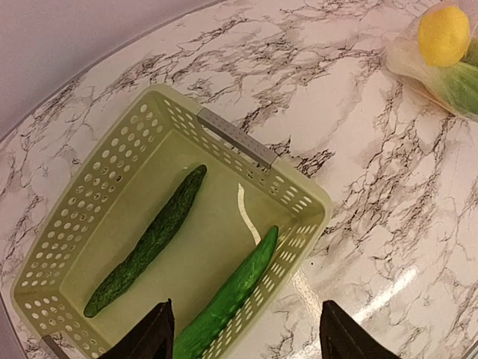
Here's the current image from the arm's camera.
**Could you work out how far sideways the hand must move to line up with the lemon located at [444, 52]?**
9.3 inches to the right

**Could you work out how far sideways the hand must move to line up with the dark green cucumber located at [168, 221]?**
3.1 inches to the left

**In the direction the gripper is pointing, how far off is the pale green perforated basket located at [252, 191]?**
7.4 inches

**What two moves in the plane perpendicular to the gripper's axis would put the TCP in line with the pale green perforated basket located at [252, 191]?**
0.3 inches to the right, then 1.4 inches down

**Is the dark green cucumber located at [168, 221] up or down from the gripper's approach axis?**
down

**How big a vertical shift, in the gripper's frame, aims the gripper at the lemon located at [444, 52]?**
5.7 inches up

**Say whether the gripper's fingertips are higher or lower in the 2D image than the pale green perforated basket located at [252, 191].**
lower

